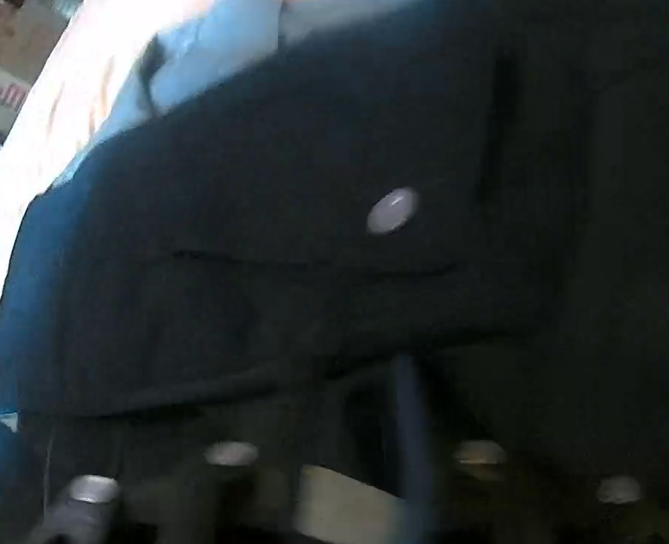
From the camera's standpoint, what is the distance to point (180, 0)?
370 millimetres

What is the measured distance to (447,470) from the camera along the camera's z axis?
8.2 centimetres

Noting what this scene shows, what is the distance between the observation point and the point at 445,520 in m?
0.070

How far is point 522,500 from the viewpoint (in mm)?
70

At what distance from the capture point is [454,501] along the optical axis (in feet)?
0.243

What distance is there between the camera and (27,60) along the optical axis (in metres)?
1.323

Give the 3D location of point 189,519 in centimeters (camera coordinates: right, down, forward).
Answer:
(-2.5, 4.1, 6.6)

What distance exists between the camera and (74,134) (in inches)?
15.88

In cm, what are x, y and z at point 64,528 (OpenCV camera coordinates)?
(-4.9, 4.6, 6.3)

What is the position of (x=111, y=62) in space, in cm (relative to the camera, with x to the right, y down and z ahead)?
(-24.6, -22.9, 42.4)

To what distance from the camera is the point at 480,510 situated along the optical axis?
7.1 centimetres

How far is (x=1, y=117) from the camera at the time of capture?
1343 millimetres
